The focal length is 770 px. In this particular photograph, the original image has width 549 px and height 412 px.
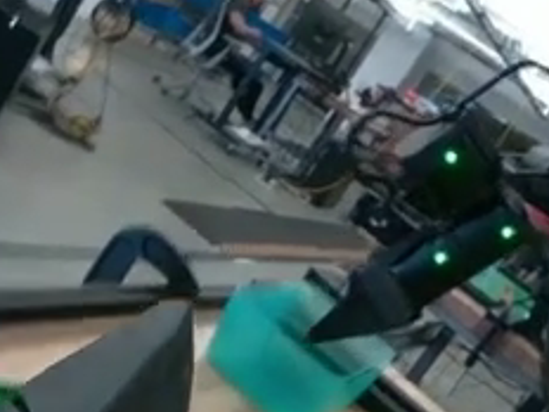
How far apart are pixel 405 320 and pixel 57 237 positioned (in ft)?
8.46

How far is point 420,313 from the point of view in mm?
650

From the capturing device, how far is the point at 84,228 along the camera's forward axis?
128.67 inches

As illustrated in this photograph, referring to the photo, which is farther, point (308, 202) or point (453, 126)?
point (308, 202)

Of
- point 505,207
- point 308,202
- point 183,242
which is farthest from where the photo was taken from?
point 308,202

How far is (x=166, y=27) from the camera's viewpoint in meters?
5.04

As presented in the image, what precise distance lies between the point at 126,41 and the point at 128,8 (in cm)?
32.2

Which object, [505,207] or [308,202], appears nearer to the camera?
[505,207]

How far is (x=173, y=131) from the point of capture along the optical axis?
5.56 m

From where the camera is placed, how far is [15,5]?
3344mm

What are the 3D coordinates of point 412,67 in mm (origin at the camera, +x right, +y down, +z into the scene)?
(931, -925, 5091)

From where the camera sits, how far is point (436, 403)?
0.92 metres

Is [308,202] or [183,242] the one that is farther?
[308,202]

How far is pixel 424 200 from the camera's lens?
25.33 inches

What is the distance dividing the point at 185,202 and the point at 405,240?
3.95 meters

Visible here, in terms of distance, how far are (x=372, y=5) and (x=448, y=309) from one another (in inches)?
143.31

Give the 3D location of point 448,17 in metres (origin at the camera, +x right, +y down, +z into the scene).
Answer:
(1.153, -1.241, 5.007)

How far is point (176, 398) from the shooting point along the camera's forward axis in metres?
0.09

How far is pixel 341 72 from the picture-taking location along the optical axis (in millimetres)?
5126

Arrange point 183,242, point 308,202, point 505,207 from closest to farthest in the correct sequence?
point 505,207 → point 183,242 → point 308,202

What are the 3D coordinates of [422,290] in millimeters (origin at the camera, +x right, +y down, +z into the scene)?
(126, 71, 642)

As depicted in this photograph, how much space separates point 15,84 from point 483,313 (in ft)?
7.67

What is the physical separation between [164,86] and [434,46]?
1895 mm
